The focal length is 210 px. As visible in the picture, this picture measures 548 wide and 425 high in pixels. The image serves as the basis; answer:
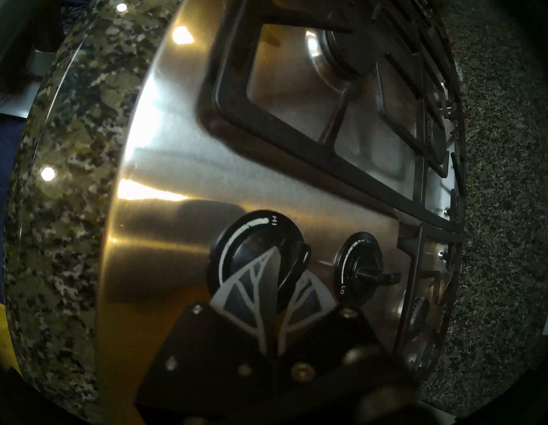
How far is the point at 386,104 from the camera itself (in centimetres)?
19.3

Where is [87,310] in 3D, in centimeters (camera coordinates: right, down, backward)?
(-9.1, 4.8, -8.5)

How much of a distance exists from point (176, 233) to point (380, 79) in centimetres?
20.2

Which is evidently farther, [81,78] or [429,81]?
[429,81]

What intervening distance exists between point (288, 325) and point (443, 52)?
1.910ft

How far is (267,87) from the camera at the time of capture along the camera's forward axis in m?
0.151

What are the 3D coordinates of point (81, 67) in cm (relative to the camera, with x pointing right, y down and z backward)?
(-9.5, -7.2, -7.8)

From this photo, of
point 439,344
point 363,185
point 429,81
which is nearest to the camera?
point 363,185

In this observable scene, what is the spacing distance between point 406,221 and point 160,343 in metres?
0.252

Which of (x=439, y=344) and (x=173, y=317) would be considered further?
(x=439, y=344)

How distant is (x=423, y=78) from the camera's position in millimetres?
233

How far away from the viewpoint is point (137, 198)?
0.093 metres

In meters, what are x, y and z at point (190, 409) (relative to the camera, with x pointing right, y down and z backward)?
(-0.019, 0.046, -0.041)

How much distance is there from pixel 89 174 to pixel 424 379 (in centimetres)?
51.8

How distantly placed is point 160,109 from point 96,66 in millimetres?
43

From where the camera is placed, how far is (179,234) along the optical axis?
10.3 centimetres

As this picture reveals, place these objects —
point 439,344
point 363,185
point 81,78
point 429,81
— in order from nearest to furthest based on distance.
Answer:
1. point 81,78
2. point 363,185
3. point 429,81
4. point 439,344

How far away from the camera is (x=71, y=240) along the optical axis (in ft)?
0.270

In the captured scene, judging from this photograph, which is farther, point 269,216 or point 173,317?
point 269,216

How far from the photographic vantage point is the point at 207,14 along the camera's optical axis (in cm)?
10.4

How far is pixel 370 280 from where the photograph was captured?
15.8 cm

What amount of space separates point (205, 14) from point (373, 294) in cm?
26.1

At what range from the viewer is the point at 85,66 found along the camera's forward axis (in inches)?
3.11
